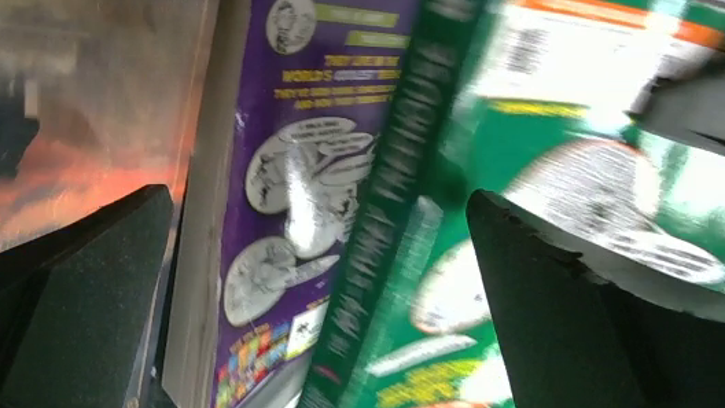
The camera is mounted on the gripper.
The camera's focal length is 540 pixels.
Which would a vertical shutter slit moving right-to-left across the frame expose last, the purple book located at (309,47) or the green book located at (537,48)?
the purple book

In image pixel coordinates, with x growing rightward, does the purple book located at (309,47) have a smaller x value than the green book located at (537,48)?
yes

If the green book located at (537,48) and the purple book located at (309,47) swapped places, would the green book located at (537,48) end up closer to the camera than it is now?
no

